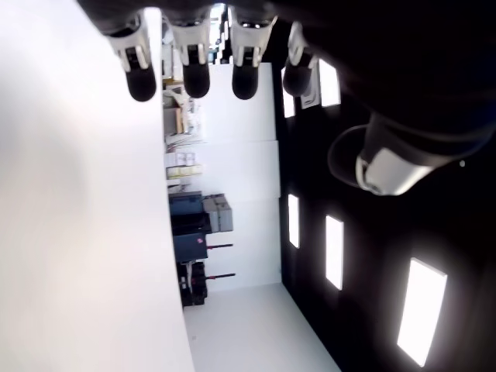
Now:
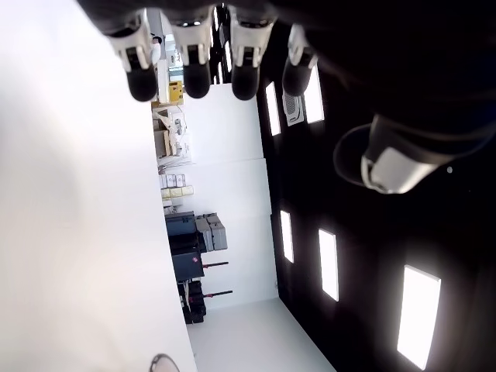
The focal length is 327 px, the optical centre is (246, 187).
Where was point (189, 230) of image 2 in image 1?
[195, 210]
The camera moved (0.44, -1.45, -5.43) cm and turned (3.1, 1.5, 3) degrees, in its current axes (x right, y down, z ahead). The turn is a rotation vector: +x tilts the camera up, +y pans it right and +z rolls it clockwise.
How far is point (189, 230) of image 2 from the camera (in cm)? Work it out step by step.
Same point in image 1: (195, 210)
Lens distortion: small
Corrected for the turn = (195, 210) rotated by (-3.1, -1.5, -3) degrees = (188, 231)
Shift in x = 188 − 189 = -1 px, too small to triangulate
Estimated depth ≈ 493.2 cm
